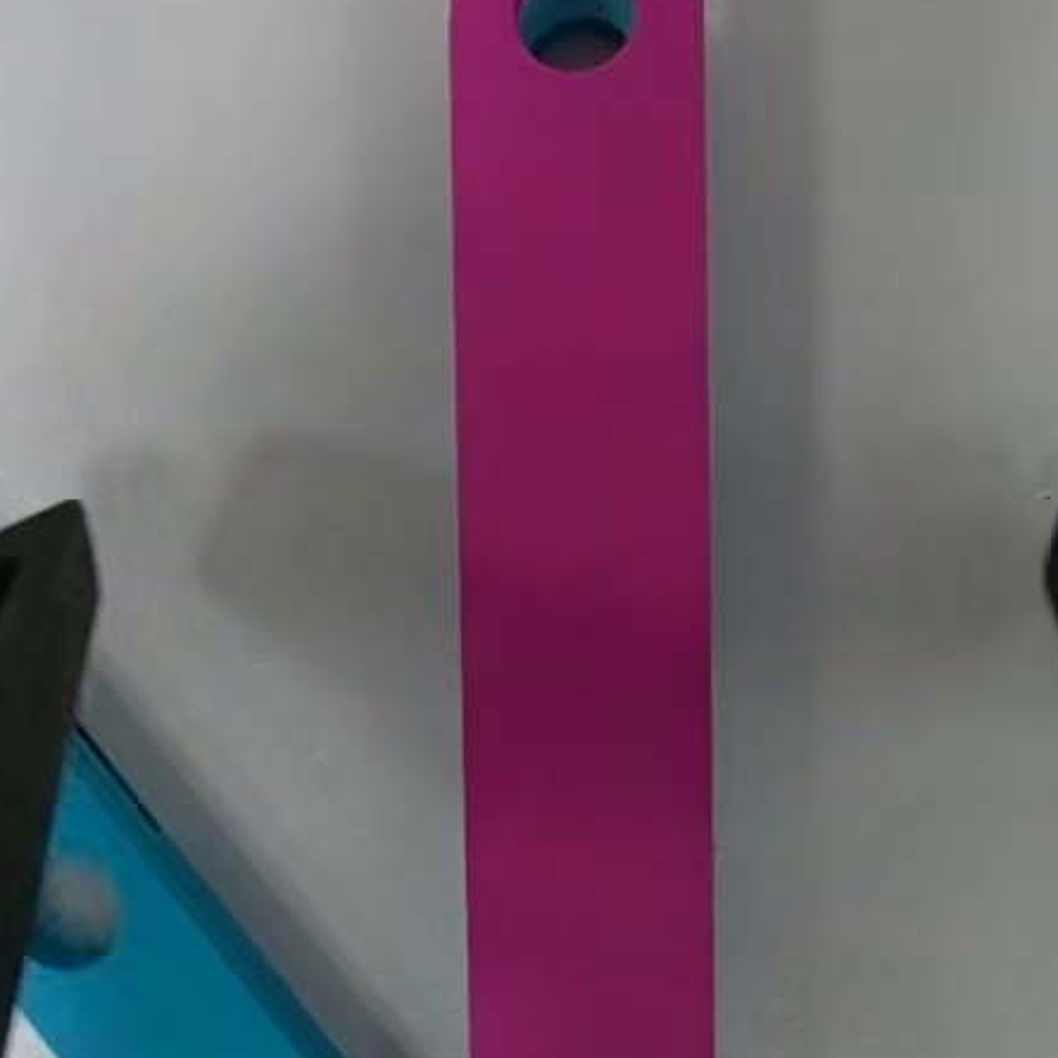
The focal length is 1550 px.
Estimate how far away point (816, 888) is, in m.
0.132
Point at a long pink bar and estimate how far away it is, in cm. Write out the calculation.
Location: (574, 139)
Opposite edges: (464, 663), (708, 659)
Apparent size = √((708 - 464)² + (663 - 659)²) = 244 px
Real size ≈ 1.9 cm
Depth = focal length × real size / apparent size = 1550 × 1.9 / 244 = 12.1 cm
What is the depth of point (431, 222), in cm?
13.3
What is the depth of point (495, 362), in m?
0.120
